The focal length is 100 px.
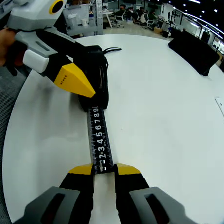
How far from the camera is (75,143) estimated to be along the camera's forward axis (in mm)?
137

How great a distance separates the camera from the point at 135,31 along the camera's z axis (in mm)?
2771

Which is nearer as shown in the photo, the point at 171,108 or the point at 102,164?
the point at 102,164

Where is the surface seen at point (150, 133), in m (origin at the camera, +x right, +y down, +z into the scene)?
(0.059, 0.032, 0.148)

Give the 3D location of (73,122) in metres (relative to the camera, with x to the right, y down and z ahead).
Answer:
(-0.061, 0.016, 0.155)

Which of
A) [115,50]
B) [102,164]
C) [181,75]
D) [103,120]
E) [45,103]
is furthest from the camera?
[115,50]

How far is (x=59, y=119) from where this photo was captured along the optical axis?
157 mm

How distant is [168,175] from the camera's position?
4.44 inches

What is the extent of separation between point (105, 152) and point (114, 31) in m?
3.647

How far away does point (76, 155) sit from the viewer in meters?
0.127

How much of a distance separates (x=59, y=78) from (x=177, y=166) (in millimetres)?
200

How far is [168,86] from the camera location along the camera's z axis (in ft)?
0.679

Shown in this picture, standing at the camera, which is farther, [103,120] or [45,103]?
[45,103]

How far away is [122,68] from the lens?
234 millimetres

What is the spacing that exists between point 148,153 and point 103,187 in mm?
77

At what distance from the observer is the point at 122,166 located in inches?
3.74

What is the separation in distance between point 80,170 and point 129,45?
0.395m

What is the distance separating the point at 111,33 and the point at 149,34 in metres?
1.434

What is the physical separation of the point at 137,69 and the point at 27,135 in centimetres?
27.6

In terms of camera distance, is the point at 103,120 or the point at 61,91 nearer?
the point at 103,120

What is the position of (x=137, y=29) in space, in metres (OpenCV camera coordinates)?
(1.055, -3.122, 2.975)

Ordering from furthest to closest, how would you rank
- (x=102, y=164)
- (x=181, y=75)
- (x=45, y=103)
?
(x=181, y=75) > (x=45, y=103) > (x=102, y=164)

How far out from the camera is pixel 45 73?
95 mm
